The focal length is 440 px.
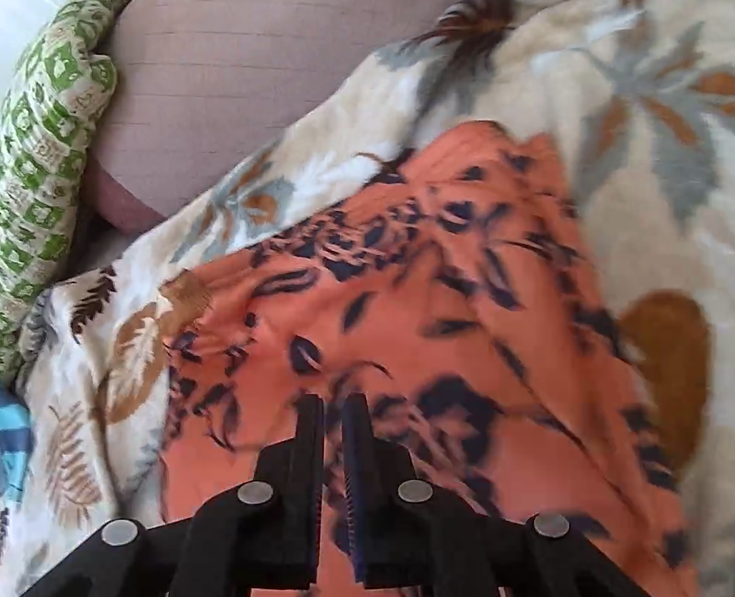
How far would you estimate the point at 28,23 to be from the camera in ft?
1.522

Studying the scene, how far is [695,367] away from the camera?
0.460 feet

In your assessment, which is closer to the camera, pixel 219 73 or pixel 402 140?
pixel 402 140

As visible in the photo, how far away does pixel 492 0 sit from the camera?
0.266 m

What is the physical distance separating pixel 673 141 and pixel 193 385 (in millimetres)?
291

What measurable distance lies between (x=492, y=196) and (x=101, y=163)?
1.467 feet

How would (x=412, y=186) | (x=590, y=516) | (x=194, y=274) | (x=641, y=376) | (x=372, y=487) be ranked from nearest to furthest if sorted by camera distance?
(x=372, y=487)
(x=590, y=516)
(x=641, y=376)
(x=412, y=186)
(x=194, y=274)

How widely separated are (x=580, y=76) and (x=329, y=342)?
7.97 inches

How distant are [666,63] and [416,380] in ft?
0.748

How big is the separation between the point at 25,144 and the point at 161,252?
198 millimetres

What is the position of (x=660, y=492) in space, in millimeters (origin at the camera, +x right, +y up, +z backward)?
(96, -62, -109)

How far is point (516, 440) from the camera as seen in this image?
0.402 ft

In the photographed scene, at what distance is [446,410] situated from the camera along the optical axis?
13.8 centimetres

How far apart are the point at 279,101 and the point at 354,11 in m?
0.113

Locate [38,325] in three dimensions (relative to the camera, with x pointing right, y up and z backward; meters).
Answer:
(-0.434, -0.039, -0.465)

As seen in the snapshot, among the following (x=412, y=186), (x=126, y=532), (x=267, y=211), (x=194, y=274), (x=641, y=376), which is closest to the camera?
(x=126, y=532)

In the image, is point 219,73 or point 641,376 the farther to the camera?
point 219,73

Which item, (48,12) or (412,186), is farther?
(48,12)

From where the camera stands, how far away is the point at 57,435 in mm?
394

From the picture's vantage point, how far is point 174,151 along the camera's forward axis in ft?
1.362

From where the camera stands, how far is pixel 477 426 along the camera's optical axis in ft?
0.427

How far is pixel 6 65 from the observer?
1.669ft

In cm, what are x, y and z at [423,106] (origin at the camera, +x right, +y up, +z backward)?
(3.7, 11.9, -25.3)
